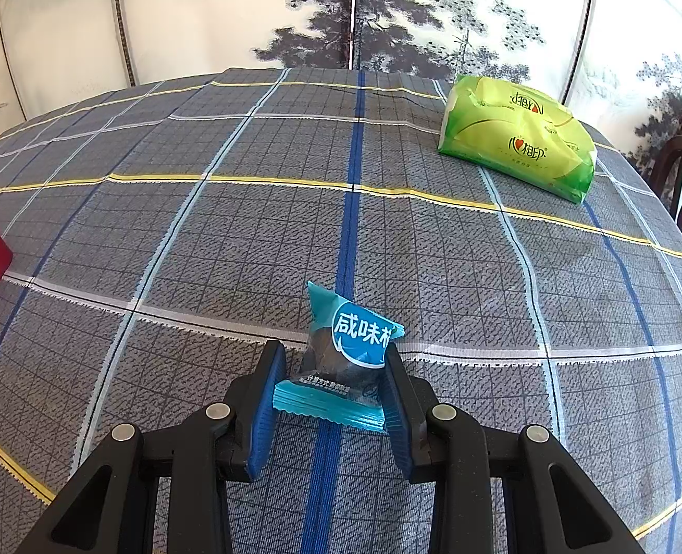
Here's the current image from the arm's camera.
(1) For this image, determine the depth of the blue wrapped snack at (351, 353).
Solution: 9.9 centimetres.
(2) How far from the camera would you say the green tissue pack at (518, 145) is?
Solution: 19.8 centimetres.
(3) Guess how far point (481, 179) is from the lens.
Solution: 22.1 centimetres.
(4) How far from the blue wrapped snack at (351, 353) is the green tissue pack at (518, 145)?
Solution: 20.3 centimetres.
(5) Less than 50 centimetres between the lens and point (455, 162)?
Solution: Yes.
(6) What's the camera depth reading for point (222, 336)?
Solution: 13.2 centimetres.
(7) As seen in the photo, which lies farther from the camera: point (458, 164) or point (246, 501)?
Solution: Point (458, 164).
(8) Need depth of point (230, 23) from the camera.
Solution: 42.9 centimetres.
